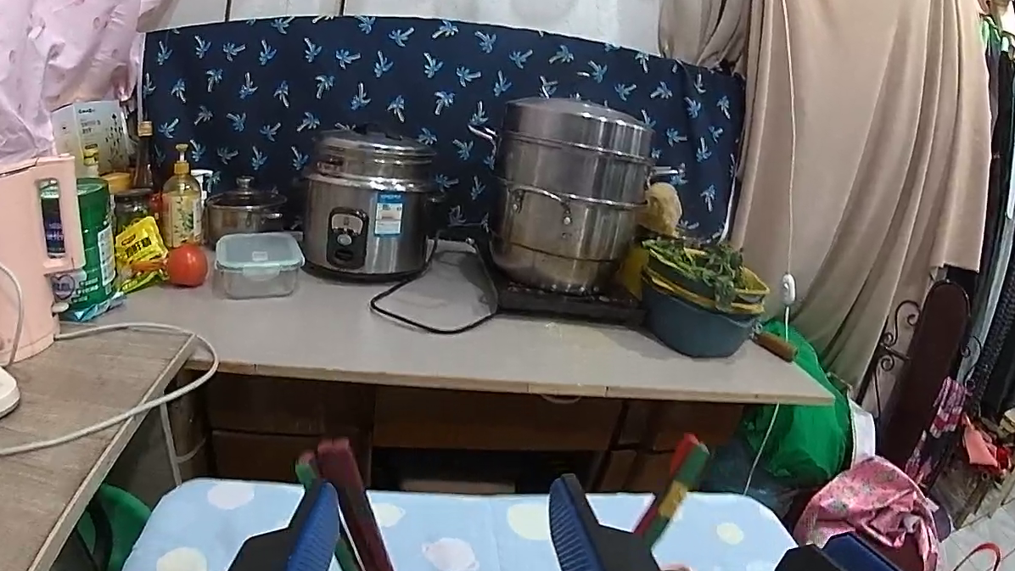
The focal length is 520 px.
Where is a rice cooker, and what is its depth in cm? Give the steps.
Location: (368, 216)
Edge pixels: (364, 280), (377, 135)
Size in the image = sqrt((377 - 364)^2 + (280 - 135)^2) = 146 px
Physical size: about 25.7 cm
Depth = focal length * physical size / size in the image = 520 * 25.7 / 146 = 91.5 cm
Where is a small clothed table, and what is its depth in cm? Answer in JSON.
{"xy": [220, 547], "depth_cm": 41.6}
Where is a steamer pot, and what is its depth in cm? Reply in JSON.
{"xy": [576, 199], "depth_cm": 77.9}
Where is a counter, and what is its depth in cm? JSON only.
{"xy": [440, 352], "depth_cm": 73.1}
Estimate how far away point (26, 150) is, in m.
0.65
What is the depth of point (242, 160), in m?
1.11
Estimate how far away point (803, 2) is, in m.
0.80
